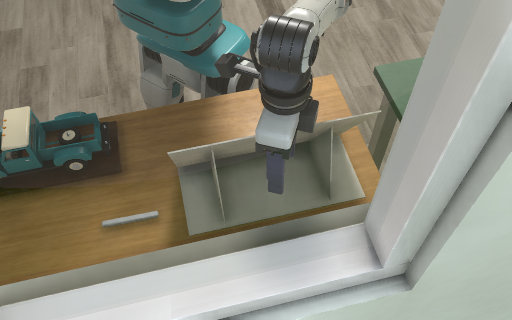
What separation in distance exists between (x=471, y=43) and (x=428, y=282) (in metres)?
0.33

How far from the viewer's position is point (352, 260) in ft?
1.75

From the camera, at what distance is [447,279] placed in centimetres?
55.1

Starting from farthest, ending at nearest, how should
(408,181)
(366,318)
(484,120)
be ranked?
(366,318) > (408,181) > (484,120)

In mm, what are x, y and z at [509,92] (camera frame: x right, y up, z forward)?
(162, 43, 305)

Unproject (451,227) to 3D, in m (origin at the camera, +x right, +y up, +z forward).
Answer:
(0.176, -0.061, 0.430)

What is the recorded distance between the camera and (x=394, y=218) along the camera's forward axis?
0.47 meters

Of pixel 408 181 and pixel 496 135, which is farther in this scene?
pixel 408 181

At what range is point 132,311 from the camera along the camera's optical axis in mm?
505

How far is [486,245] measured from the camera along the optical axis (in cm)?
48.3

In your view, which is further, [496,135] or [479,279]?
[479,279]

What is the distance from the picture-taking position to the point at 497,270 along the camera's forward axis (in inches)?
22.51

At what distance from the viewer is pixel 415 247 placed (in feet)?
1.63

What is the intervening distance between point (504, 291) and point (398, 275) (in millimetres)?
221

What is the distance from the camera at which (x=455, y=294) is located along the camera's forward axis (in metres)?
0.62

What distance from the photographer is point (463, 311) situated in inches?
28.17

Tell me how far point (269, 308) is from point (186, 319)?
9.5cm

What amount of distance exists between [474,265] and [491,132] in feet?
0.81

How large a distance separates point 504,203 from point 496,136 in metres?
0.09

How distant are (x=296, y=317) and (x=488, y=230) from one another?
22.2 cm

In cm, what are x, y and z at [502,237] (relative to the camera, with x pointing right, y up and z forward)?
(24.5, -7.7, 47.5)

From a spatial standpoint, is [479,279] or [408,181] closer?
[408,181]

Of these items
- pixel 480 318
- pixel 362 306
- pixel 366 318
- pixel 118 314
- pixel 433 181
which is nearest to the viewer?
pixel 433 181
